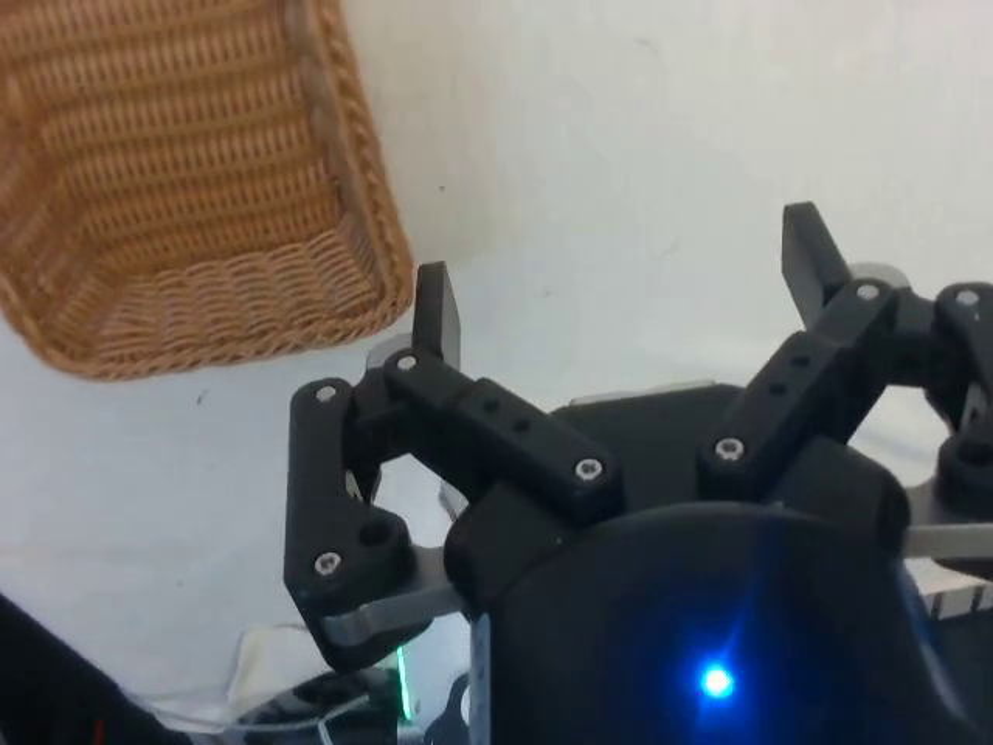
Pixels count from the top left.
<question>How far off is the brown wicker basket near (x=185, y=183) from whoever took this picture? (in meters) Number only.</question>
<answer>0.464</answer>
